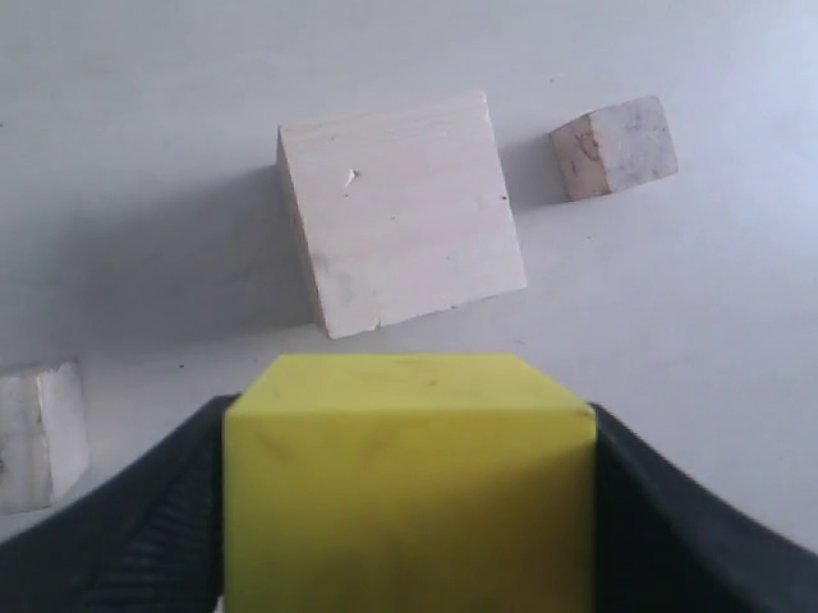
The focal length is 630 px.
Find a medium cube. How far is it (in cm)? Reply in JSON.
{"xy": [40, 434], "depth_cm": 23.3}
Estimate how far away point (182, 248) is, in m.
0.29
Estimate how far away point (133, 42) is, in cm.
28.7
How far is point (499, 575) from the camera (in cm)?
10.1
